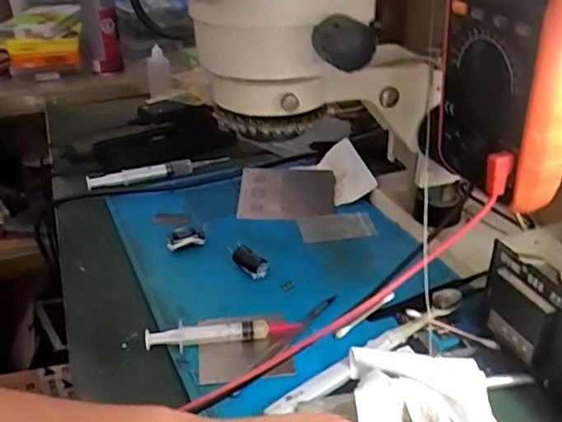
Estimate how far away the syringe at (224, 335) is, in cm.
42.8
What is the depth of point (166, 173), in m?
0.663
